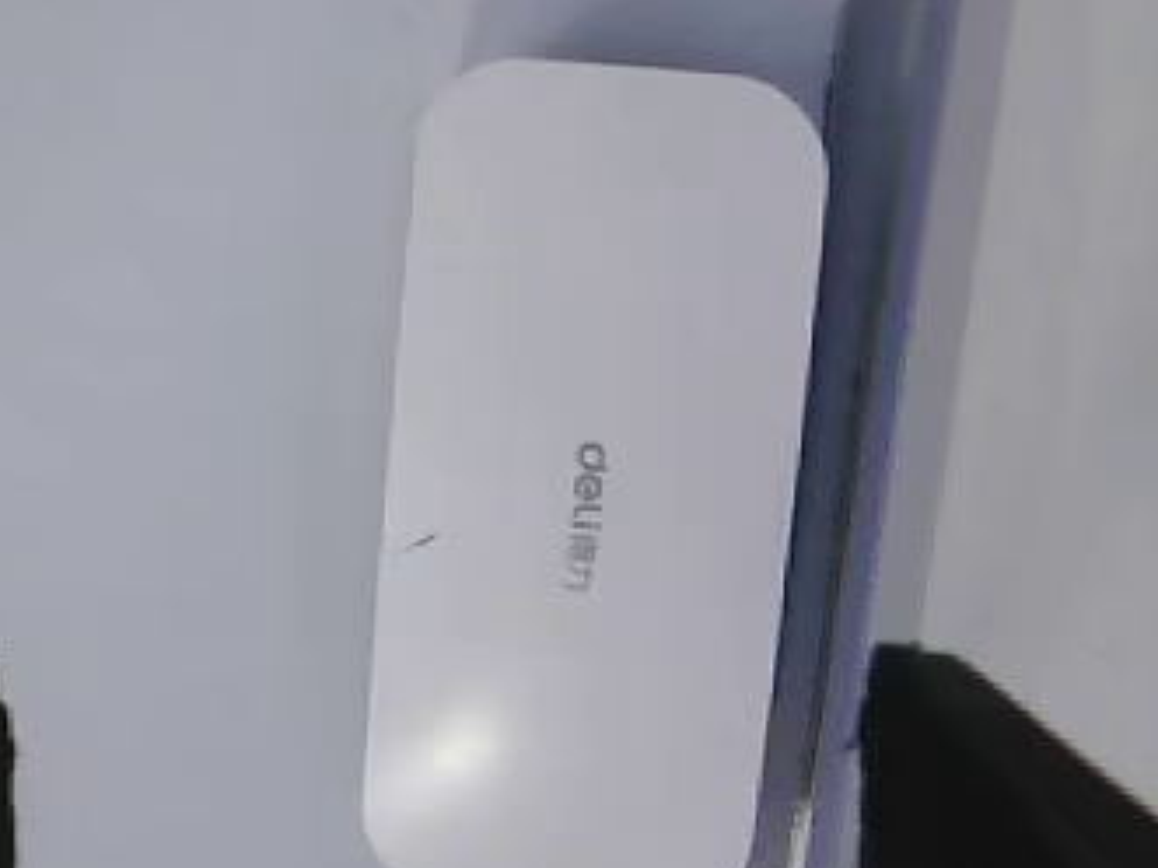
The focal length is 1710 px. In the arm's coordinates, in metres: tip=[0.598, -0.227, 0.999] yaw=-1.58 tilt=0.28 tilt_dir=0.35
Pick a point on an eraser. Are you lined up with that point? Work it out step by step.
Eraser: at (589, 526)
Where the gripper would land: (498, 419)
Error right in the image ≈ 0.014 m
Error up in the image ≈ -0.016 m
Image right, in the arm's axes = (cos(yaw), sin(yaw)) = (cos(-1.58), sin(-1.58)) = (-0.009, -1.000)
Image up, in the arm's axes = (-sin(yaw), cos(yaw)) = (1.000, -0.009)
Move = error right × image right + error up × image up = 0.014 × (-0.009, -1.000) + (-0.016) × (1.000, -0.009) = (-0.016, -0.014) m
New position = tip + move = (0.598, -0.227) + (-0.016, -0.014) = (0.582, -0.241) m
Distance to move = √((-0.016)² + (-0.014)²) = 0.021 m
Lined up (within 0.02 m)? 0.021 ≥ 0.02, so no
